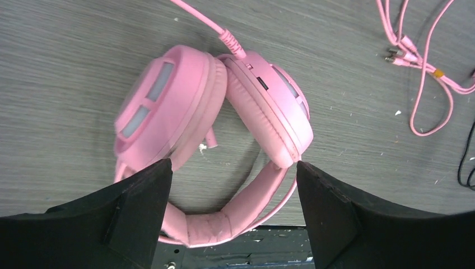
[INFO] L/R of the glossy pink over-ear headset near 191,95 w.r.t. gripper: left
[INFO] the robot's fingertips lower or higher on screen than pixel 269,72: lower
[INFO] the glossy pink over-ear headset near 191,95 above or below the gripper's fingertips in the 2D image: above
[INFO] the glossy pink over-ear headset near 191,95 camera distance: 155 millimetres
